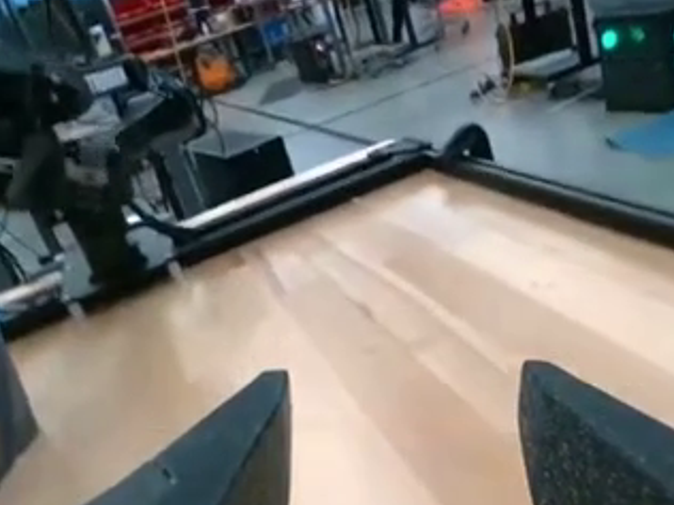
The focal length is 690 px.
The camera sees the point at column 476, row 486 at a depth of 309 mm.
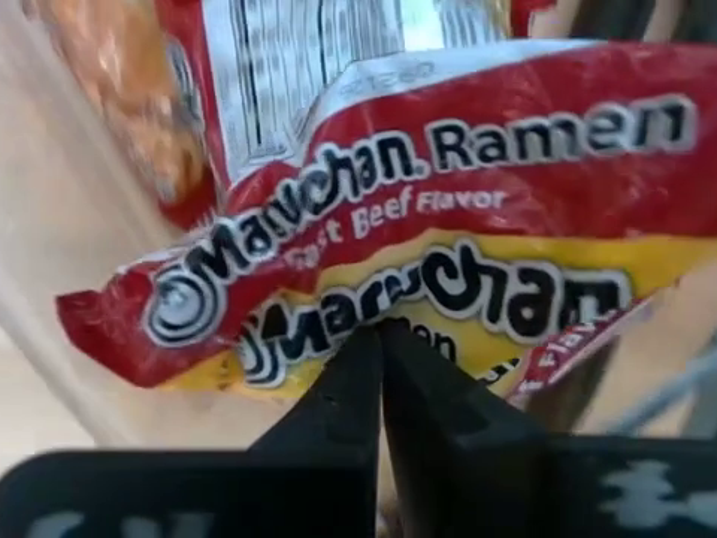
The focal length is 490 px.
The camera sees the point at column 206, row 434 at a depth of 194 mm.
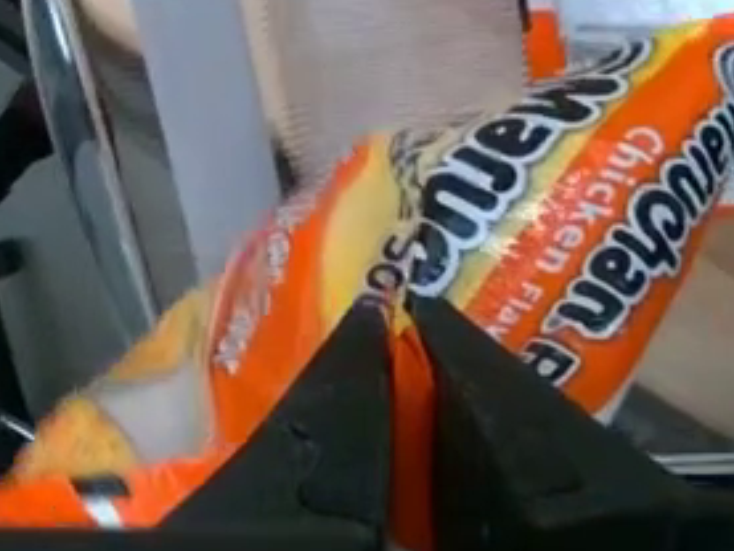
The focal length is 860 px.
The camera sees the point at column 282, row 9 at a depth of 252 mm.
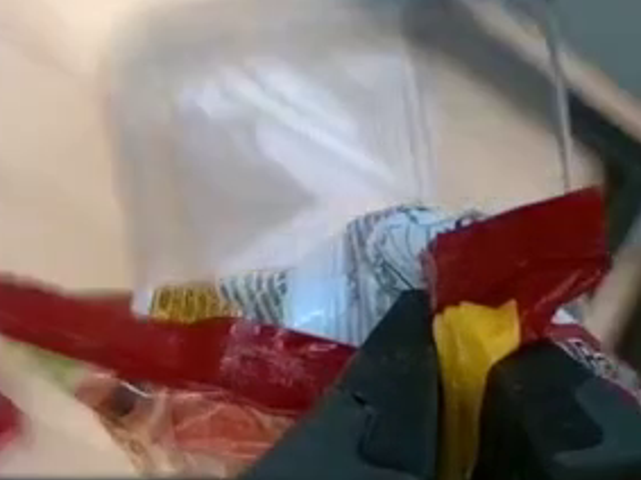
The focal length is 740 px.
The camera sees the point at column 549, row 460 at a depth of 61 mm.
